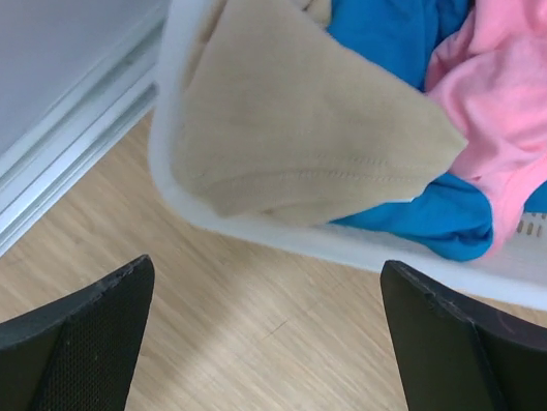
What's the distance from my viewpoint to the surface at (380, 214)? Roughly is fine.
About 0.21 m
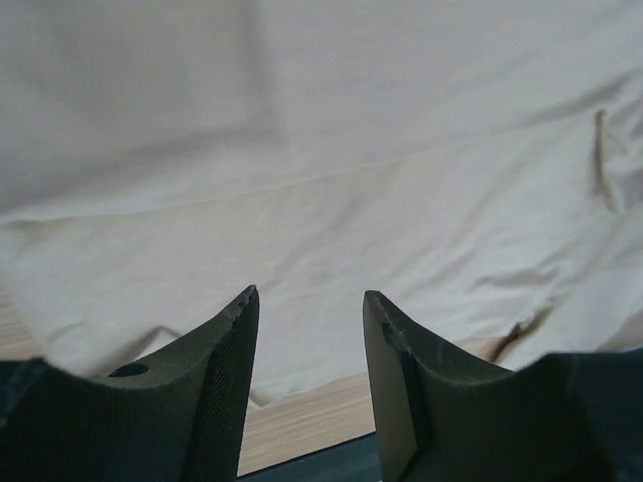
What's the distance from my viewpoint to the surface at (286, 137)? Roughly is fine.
About 0.23 m
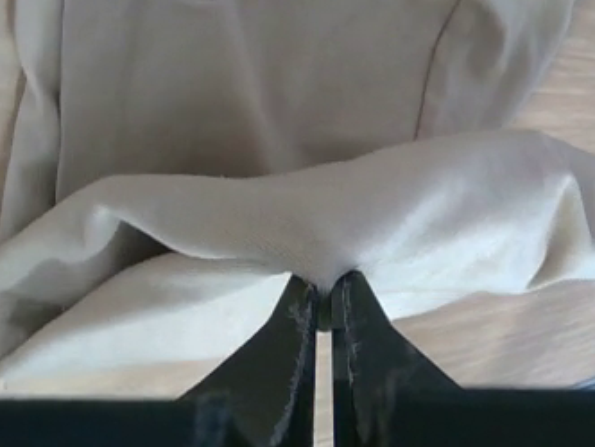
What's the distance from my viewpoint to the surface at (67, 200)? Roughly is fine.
About 0.24 m
